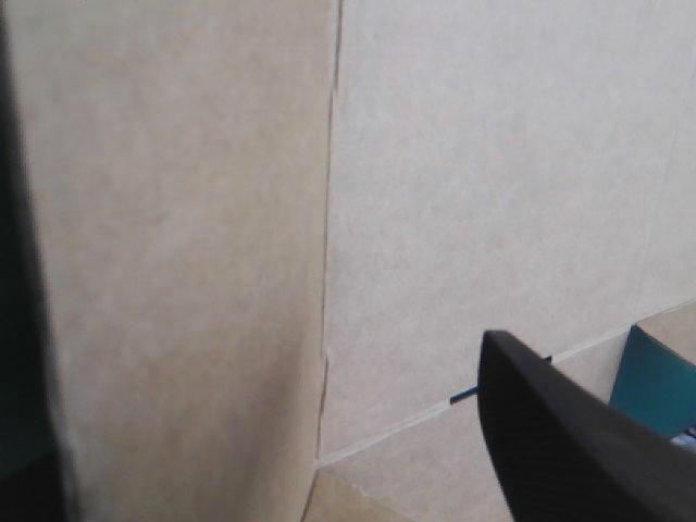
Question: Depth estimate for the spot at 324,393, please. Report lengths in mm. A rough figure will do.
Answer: 176 millimetres

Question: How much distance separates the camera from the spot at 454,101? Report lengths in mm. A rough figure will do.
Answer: 170 millimetres

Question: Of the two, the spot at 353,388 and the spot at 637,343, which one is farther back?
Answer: the spot at 637,343

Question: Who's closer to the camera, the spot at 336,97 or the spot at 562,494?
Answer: the spot at 562,494

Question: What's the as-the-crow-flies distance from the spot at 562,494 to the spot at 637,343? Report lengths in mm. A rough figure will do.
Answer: 242 millimetres

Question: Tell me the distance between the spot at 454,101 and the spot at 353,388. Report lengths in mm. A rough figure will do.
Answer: 100 millimetres

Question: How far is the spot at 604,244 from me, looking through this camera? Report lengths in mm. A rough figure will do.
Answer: 244 millimetres

